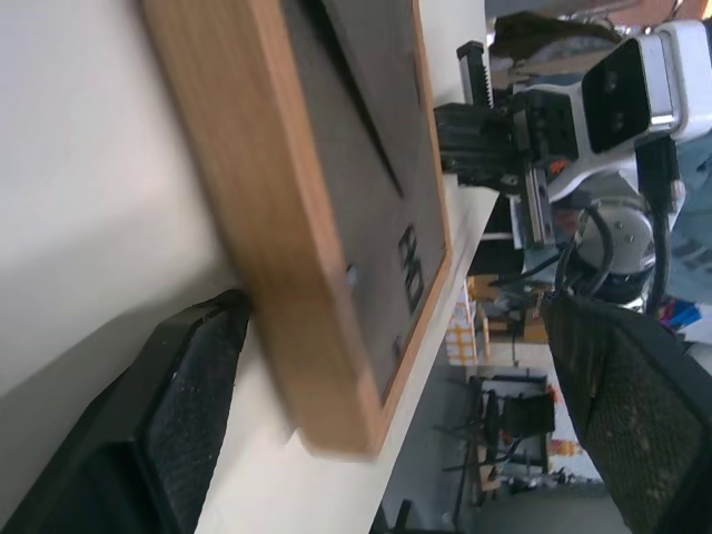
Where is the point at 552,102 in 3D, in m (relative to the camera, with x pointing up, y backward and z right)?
(0.090, -0.236, 0.106)

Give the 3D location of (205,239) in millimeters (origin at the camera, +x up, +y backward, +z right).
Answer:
(6, -95, -33)

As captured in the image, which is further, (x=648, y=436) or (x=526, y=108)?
(x=526, y=108)

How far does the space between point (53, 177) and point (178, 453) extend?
0.046 meters

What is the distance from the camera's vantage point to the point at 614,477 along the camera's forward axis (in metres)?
0.073

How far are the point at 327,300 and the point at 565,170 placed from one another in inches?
8.26

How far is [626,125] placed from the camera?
190 millimetres

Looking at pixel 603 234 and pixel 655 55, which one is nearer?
pixel 655 55

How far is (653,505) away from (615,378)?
19 mm

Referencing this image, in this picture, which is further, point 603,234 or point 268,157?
point 603,234

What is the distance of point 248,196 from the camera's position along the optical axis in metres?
0.084

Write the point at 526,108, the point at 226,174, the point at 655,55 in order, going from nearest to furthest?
the point at 226,174 < the point at 655,55 < the point at 526,108

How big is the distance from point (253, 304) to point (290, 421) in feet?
0.147

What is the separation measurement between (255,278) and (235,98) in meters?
0.037

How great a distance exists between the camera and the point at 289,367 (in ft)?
0.342

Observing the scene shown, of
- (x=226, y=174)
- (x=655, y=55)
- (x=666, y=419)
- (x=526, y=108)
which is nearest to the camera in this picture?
(x=666, y=419)

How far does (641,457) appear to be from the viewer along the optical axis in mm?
66

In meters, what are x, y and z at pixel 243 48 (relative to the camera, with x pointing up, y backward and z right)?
(0.036, -0.071, -0.019)

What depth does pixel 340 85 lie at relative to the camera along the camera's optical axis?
9.3 cm

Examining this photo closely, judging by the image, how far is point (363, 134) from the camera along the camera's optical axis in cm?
10.3

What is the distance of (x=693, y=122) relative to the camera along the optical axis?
171 millimetres

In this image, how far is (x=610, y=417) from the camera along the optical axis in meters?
0.072

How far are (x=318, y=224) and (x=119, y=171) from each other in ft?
0.119
